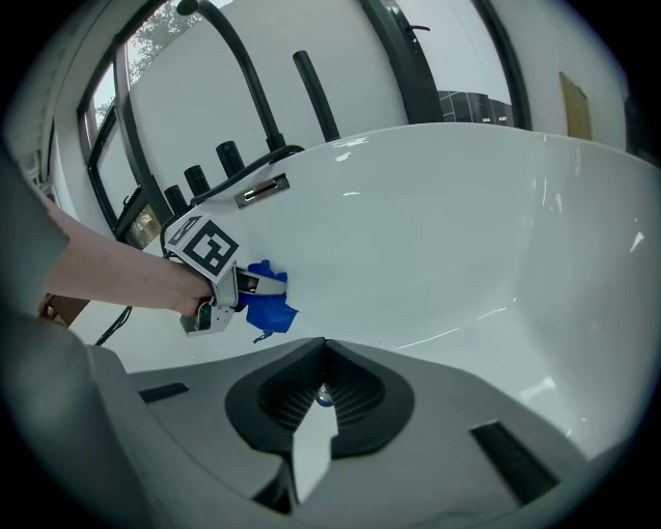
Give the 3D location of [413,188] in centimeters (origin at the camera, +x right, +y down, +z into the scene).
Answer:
(14.1, -13.0, 23.2)

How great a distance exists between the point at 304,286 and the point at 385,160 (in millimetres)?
280

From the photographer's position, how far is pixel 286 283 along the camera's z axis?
32.2 centimetres

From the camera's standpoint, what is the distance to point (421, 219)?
252 mm

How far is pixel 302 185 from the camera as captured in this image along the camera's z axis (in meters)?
0.243

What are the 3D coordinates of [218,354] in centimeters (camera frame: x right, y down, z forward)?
(-40.7, 32.8, 45.4)

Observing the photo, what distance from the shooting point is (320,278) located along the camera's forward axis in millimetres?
313

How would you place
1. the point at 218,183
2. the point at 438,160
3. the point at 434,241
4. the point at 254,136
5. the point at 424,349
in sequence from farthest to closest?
the point at 218,183, the point at 254,136, the point at 424,349, the point at 434,241, the point at 438,160

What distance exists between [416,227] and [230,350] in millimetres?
626

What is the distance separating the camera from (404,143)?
8.00 inches

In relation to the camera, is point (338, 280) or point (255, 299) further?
point (338, 280)

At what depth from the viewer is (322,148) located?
0.217 meters

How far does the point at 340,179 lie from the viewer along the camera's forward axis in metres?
0.237

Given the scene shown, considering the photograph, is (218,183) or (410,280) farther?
(218,183)

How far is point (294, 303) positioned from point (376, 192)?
11.02 inches

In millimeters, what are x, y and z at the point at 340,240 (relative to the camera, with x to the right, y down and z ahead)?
(19, -44, 278)

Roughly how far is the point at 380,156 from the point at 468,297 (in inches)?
14.65

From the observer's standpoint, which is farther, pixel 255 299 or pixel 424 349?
pixel 424 349

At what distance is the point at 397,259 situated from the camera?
28.6 cm

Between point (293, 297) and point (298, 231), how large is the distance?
0.478 feet

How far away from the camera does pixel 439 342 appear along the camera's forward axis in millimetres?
338

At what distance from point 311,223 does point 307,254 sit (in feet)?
0.197

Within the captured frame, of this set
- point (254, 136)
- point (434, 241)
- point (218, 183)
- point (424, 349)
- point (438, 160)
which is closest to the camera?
point (438, 160)
